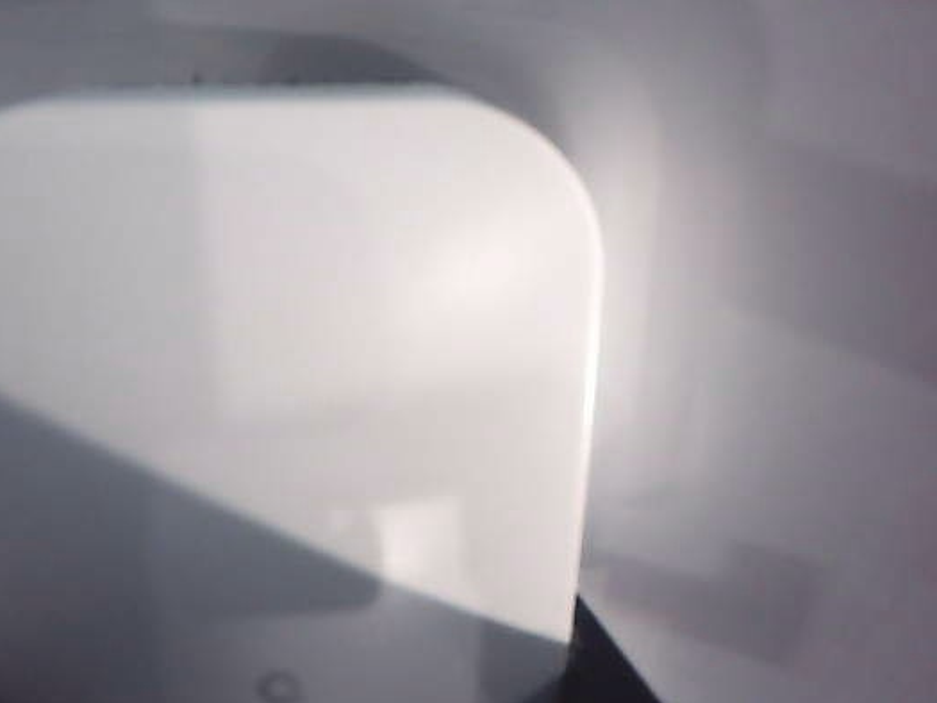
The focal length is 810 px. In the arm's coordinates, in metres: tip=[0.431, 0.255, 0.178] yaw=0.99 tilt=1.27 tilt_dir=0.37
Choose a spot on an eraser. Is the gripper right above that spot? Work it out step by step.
Eraser: at (241, 404)
Spot straight below the gripper: (300, 609)
Error right in the image ~ 0.014 m, after correcting for the viewing angle (in raw pixels, the point is left of the landing spot)
Error up in the image ~ 0.024 m
Image right, in the arm's axes = (cos(yaw), sin(yaw)) = (cos(0.99), sin(0.99)) = (0.549, 0.836)
Image up, in the arm's axes = (-sin(yaw), cos(yaw)) = (-0.836, 0.549)
Move = error right * image right + error up * image up = 0.014 * (0.549, 0.836) + 0.024 * (-0.836, 0.549) = (-0.012, 0.025) m
Target = tip + move = (0.431, 0.255) + (-0.012, 0.025) = (0.419, 0.280) m
Distance to move = sqrt((-0.012)**2 + 0.025**2) = 0.028 m
Lined up (within 0.02 m)? 0.028 >= 0.02, so no
